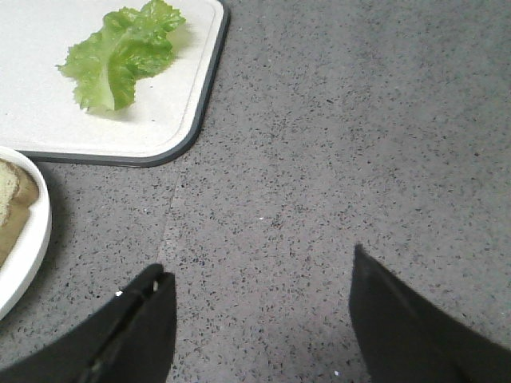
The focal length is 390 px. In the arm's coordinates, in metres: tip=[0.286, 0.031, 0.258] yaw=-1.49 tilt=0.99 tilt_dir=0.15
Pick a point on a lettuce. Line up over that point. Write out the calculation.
Lettuce: pixel (120, 57)
Where the gripper would land: (289, 381)
Gap right in the image ≈ -0.145 m
Gap up in the image ≈ 0.286 m
Image right, in the arm's axes = (cos(yaw), sin(yaw)) = (cos(-1.49), sin(-1.49)) = (0.081, -0.997)
Image up, in the arm's axes = (-sin(yaw), cos(yaw)) = (0.997, 0.081)
Move = gap right * image right + gap up * image up = -0.145 * (0.081, -0.997) + 0.286 * (0.997, 0.081) = (0.273, 0.168) m
Goal = tip + move = (0.286, 0.031) + (0.273, 0.168) = (0.559, 0.199) m
Distance to move = sqrt(0.273^2 + 0.168^2) = 0.321 m
Lined up before the move (within 0.02 m)? 0.321 >= 0.02, so no
